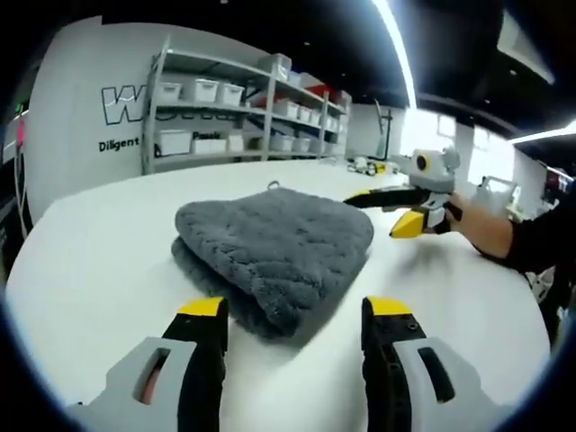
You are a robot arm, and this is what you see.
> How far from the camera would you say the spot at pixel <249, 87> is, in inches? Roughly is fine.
100 inches.
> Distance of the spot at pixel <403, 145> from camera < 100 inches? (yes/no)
No.
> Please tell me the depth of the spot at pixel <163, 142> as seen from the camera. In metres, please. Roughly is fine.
1.59 metres.
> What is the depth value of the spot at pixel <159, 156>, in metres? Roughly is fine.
1.66 metres.
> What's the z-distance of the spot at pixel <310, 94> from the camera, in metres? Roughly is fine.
2.84 metres.
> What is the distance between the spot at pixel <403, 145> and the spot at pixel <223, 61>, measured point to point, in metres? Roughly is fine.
5.34 metres.
